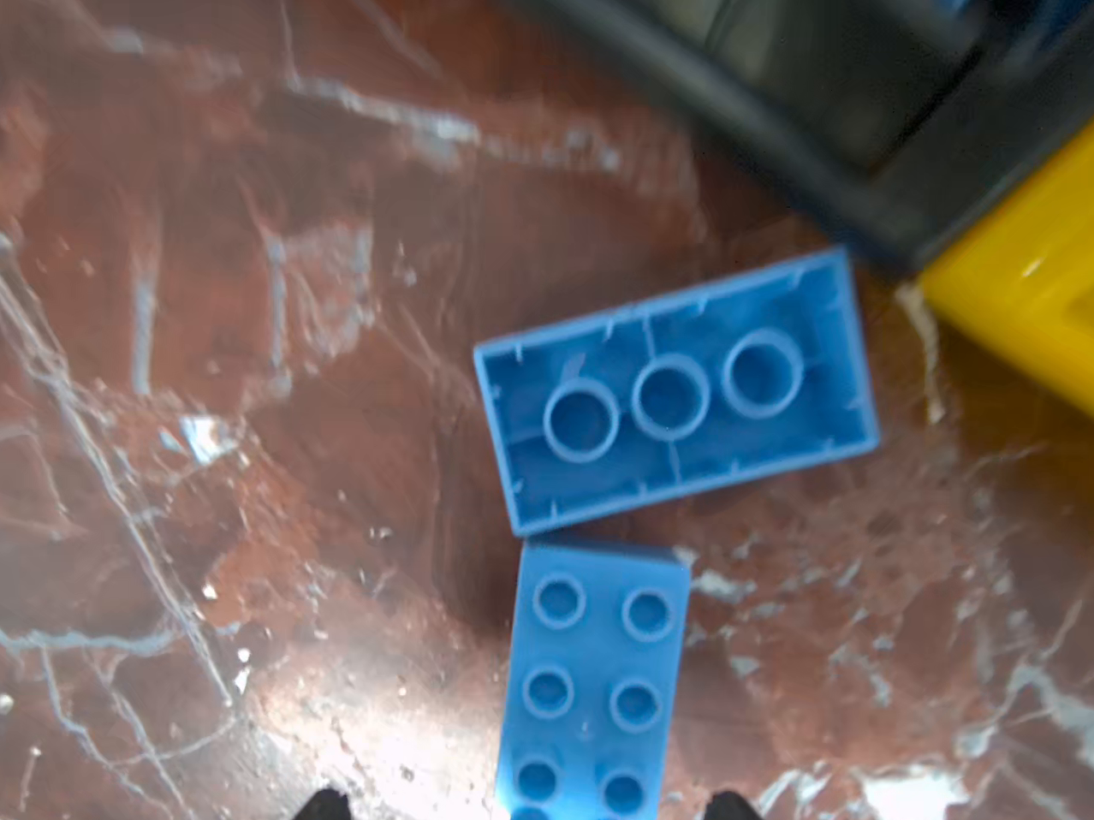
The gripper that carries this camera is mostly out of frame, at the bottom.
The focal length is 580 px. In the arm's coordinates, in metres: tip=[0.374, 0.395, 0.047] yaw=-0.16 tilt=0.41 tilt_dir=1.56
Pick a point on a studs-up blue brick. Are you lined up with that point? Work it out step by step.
Studs-up blue brick: at (593, 716)
Where the gripper would land: (528, 769)
Gap right in the image: about 0.012 m
Gap up in the image: about 0.009 m
Image right, in the arm's axes = (cos(yaw), sin(yaw)) = (cos(-0.16), sin(-0.16)) = (0.987, -0.159)
Image up, in the arm's axes = (-sin(yaw), cos(yaw)) = (0.159, 0.987)
Move = gap right * image right + gap up * image up = 0.012 * (0.987, -0.159) + 0.009 * (0.159, 0.987) = (0.013, 0.007) m
New position = tip + move = (0.374, 0.395) + (0.013, 0.007) = (0.387, 0.402) m
Length of the move = sqrt(0.013^2 + 0.007^2) = 0.015 m
Lined up (within 0.02 m)? 0.015 < 0.02, so yes
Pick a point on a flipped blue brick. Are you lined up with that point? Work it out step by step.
Flipped blue brick: at (675, 387)
Where the gripper would land: (528, 769)
Gap right in the image: about 0.026 m
Gap up in the image: about 0.066 m
Image right, in the arm's axes = (cos(yaw), sin(yaw)) = (cos(-0.16), sin(-0.16)) = (0.987, -0.159)
Image up, in the arm's axes = (-sin(yaw), cos(yaw)) = (0.159, 0.987)
Move = gap right * image right + gap up * image up = 0.026 * (0.987, -0.159) + 0.066 * (0.159, 0.987) = (0.036, 0.061) m
New position = tip + move = (0.374, 0.395) + (0.036, 0.061) = (0.410, 0.456) m
Length of the move = sqrt(0.036^2 + 0.061^2) = 0.071 m
Lined up (within 0.02 m)? 0.071 >= 0.02, so no
